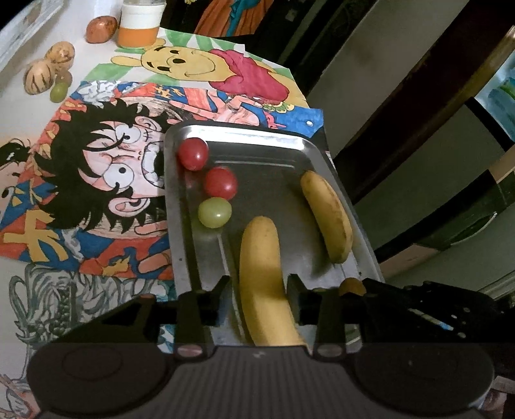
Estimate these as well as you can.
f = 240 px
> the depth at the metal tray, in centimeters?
27
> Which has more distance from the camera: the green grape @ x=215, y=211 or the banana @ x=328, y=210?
banana
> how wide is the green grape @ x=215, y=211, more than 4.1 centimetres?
no
